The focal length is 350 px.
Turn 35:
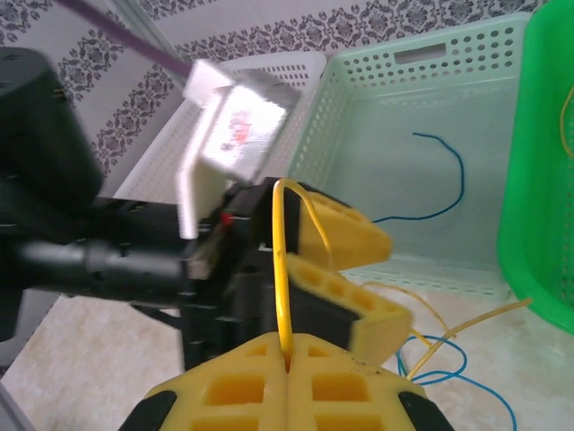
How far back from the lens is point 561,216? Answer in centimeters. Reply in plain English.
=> Around 34.1 cm.
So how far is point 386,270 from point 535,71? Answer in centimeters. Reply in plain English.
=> I'd say 23.9 cm.
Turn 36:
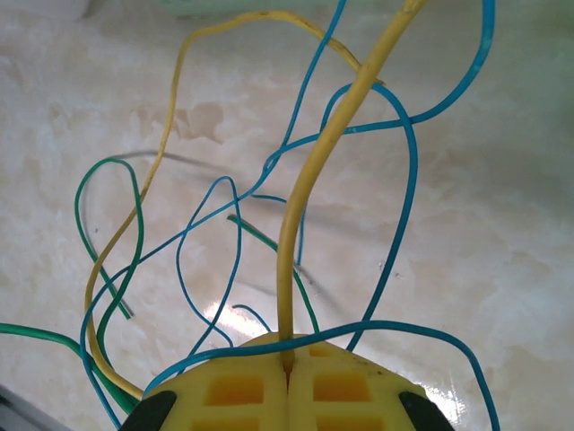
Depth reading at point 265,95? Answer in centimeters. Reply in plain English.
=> The camera is 22.9 cm from point 265,95.
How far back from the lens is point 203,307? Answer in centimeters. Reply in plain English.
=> About 25.0 cm.
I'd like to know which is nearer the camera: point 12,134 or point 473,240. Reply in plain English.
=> Closer: point 473,240
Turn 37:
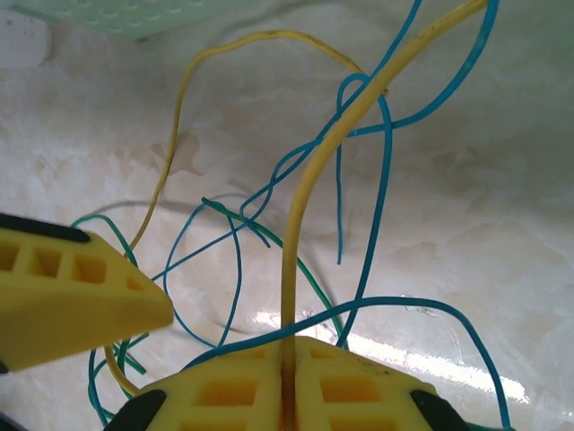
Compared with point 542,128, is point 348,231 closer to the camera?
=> No.
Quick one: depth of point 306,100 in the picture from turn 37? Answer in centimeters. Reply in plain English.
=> About 17.7 cm from the camera.
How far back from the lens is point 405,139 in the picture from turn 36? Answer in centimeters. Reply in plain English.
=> I'd say 19.9 cm.
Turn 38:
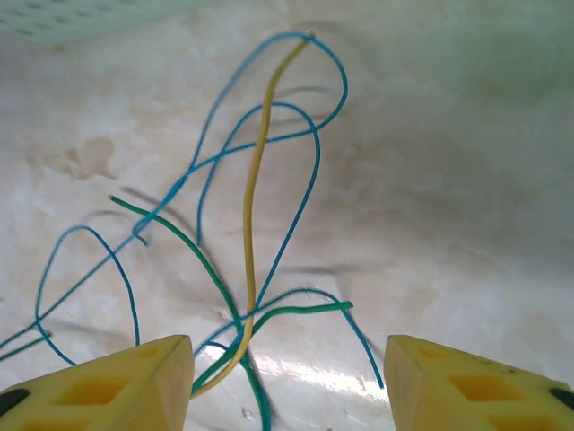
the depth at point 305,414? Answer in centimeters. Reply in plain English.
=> About 17.7 cm.
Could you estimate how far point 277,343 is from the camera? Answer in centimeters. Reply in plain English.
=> It's about 18.1 cm away.
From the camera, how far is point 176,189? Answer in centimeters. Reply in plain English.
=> Maybe 19.9 cm.
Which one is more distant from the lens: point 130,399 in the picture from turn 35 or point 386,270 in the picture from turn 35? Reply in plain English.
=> It would be point 130,399 in the picture from turn 35.
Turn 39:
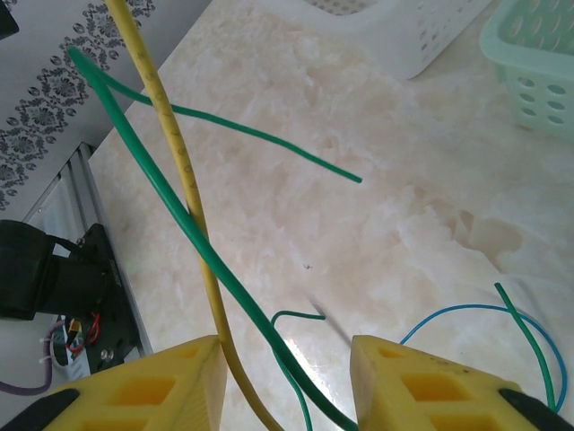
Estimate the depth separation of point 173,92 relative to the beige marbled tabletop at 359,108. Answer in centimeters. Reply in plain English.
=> Point 173,92 is 18.8 cm farther back.
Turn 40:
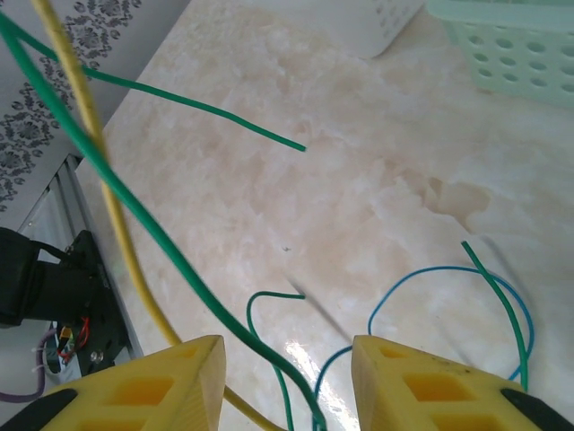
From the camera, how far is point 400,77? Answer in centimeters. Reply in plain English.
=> Maybe 27.1 cm.
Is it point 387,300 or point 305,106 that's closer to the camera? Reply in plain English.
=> That would be point 387,300.
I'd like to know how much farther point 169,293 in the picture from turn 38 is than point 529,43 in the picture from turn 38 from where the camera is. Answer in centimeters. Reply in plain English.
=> 5.8 cm.
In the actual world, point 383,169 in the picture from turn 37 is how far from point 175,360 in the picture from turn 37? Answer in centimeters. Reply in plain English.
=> Around 18.6 cm.
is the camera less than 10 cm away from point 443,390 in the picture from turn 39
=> Yes.
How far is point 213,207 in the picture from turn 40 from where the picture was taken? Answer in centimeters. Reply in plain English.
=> The depth is 34.8 cm.
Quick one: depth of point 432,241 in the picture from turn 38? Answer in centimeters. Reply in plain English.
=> Its depth is about 15.7 cm.
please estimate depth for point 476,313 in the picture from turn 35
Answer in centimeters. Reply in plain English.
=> Close to 33.5 cm.
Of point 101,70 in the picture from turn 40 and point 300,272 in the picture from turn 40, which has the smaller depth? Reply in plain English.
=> Point 300,272 in the picture from turn 40 is in front.
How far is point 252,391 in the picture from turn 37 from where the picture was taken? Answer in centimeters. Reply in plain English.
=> It's roughly 6.8 cm from the lens.
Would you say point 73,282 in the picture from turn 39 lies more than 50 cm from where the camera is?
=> No.
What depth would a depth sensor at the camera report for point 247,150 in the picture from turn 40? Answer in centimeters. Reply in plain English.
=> Somewhere near 34.5 cm.
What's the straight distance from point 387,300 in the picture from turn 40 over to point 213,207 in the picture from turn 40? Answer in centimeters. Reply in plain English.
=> I'd say 19.5 cm.
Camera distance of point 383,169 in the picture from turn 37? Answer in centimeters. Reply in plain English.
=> 16.4 cm from the camera.
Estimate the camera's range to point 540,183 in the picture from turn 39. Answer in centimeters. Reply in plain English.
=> Maybe 21.1 cm.
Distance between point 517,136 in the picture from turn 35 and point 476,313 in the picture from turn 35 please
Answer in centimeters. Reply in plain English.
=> Straight line: 16.6 cm.
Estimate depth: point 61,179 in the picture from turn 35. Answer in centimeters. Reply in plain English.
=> Depth: 14.6 cm.
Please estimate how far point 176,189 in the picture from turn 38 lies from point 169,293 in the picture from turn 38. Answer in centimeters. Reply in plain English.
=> 5.9 cm or so.
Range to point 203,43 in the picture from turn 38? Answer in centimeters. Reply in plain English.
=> 19.1 cm.
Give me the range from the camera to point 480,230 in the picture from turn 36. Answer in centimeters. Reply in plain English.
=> Depth: 18.7 cm.
